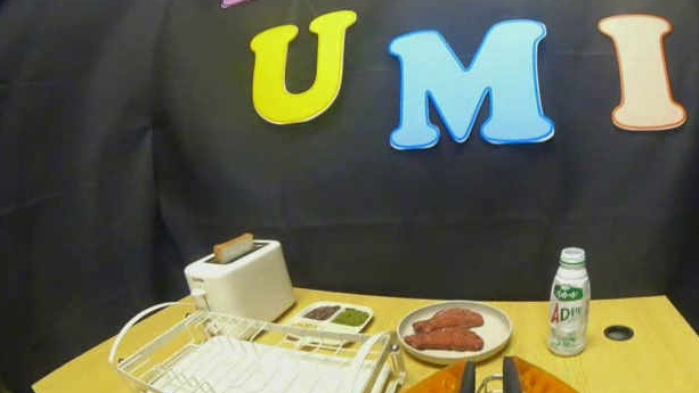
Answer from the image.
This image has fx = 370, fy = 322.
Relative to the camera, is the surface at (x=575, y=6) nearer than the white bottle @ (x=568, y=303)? no
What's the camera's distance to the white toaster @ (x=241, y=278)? 67.2 centimeters
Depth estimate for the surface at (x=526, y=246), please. 68.3 centimeters
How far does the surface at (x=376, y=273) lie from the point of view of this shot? 84.2 centimeters
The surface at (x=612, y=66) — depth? 56.4 centimeters
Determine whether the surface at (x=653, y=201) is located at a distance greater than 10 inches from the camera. yes
